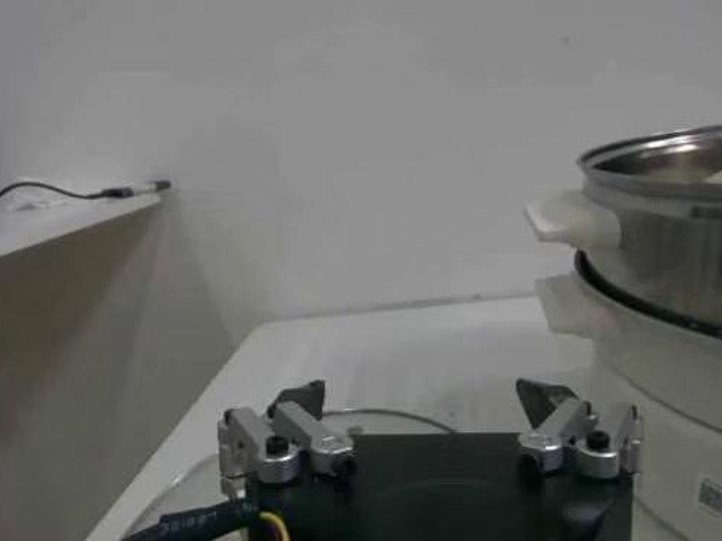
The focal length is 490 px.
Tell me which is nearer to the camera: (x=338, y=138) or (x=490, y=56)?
(x=490, y=56)

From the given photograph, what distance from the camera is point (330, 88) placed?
0.648m

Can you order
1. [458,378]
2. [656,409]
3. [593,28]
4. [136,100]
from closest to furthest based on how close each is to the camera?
1. [656,409]
2. [458,378]
3. [593,28]
4. [136,100]

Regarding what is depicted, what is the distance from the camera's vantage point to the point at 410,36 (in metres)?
0.612

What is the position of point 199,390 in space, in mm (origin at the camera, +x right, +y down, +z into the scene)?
(-269, 200, 825)

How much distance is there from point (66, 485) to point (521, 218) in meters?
0.954

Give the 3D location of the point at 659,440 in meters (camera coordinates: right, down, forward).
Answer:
(0.177, 0.100, 0.272)

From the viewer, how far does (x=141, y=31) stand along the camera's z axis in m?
0.668

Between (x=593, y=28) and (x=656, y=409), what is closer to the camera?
(x=656, y=409)

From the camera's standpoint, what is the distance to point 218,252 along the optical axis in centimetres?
74.5

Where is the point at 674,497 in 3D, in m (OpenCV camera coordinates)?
(0.185, 0.134, 0.269)

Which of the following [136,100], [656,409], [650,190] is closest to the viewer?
[650,190]

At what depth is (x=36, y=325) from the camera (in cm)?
83.9

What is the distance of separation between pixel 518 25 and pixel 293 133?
319mm

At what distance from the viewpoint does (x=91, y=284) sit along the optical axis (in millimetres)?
798

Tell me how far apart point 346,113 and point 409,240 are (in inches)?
7.54

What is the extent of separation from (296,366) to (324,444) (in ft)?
1.463

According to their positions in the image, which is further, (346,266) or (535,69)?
(346,266)

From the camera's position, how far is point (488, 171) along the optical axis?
0.643 metres

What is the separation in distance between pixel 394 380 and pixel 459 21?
0.442m

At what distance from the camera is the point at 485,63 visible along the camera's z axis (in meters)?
0.605

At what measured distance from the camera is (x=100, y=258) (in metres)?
0.781

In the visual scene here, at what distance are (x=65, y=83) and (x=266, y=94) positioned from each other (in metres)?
0.293
